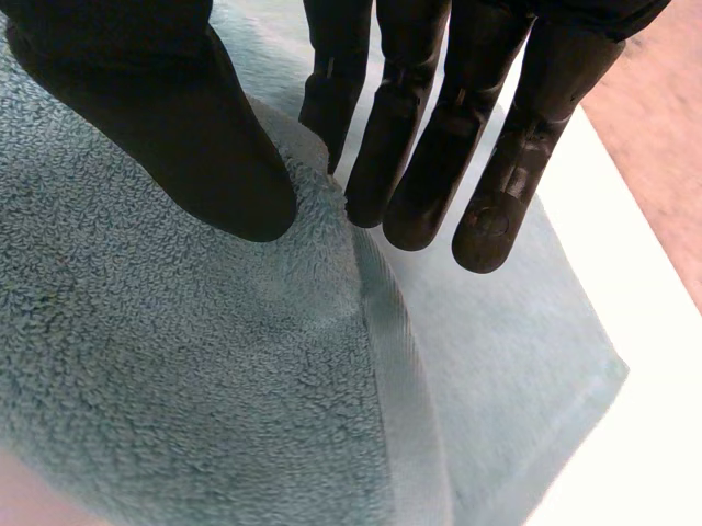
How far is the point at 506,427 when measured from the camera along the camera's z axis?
0.21 metres

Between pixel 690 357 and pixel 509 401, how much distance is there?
34.3 centimetres

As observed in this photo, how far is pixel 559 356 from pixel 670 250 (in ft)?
1.24

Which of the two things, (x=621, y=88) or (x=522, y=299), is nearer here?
(x=522, y=299)

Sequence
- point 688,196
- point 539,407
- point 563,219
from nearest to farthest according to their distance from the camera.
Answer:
point 539,407, point 563,219, point 688,196

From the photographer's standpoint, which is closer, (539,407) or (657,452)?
(539,407)

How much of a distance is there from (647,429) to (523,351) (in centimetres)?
17.0

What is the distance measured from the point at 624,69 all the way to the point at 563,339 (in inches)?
15.91

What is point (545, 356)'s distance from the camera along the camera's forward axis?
0.791 ft

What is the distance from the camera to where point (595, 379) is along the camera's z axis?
26.3cm

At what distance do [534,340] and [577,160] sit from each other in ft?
1.03

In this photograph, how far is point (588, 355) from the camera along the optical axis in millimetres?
267

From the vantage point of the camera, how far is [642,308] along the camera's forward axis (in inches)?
16.76

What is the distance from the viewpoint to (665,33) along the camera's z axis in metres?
0.46

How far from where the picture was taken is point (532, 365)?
232 millimetres

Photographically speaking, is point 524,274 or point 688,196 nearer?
point 524,274

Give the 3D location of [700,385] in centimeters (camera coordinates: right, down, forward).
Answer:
(33.6, 12.0, 40.7)

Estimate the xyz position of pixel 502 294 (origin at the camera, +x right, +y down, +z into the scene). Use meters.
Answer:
(0.085, 0.019, 0.236)

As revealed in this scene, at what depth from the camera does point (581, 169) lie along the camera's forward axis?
1.539 ft

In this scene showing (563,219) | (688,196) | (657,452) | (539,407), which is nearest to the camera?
(539,407)

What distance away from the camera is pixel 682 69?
18.10 inches

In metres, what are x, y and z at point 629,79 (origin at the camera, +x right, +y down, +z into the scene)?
(0.325, -0.208, 0.493)

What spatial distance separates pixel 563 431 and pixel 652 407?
16.3 centimetres
